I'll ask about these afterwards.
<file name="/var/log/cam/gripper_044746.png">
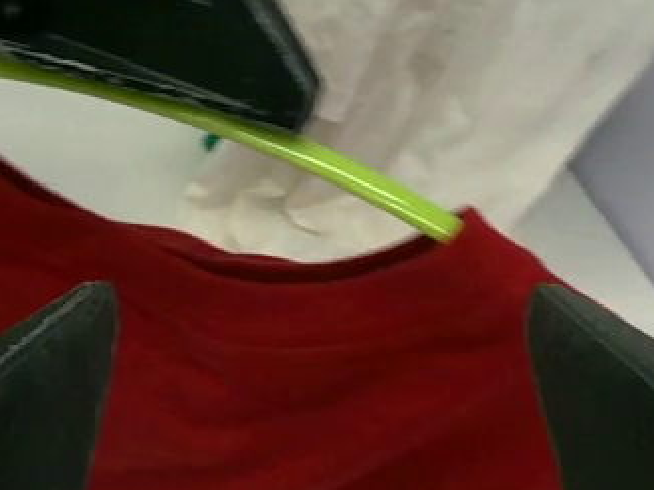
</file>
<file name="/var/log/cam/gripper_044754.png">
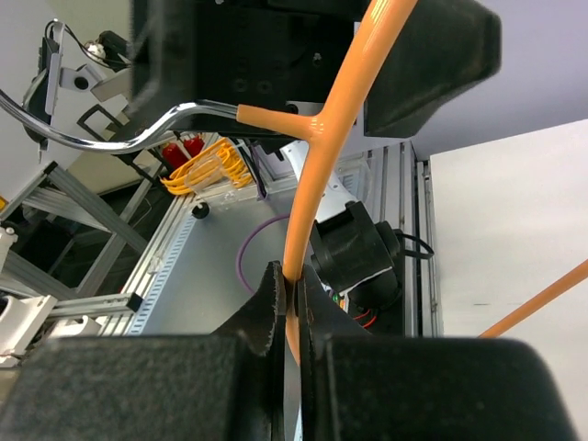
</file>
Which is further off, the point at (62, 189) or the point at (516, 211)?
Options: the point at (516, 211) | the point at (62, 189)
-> the point at (62, 189)
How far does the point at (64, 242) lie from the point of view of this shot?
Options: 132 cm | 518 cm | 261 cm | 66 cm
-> 261 cm
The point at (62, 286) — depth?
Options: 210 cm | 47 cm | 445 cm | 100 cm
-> 210 cm
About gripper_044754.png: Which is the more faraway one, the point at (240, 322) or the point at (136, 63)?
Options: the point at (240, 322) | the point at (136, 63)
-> the point at (136, 63)
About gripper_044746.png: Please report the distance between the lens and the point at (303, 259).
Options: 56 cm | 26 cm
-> 56 cm
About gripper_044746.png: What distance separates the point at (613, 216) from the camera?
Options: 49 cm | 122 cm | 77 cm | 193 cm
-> 77 cm
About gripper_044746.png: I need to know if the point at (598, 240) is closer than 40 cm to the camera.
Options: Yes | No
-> No
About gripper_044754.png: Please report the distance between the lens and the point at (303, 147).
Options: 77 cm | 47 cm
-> 47 cm
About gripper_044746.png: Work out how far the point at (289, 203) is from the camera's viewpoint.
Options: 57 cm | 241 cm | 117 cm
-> 57 cm
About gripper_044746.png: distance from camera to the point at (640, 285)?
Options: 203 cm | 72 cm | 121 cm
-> 72 cm
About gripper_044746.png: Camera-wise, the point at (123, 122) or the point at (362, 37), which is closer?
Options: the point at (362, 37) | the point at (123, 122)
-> the point at (362, 37)
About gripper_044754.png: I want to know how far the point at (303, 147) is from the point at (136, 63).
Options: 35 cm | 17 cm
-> 35 cm
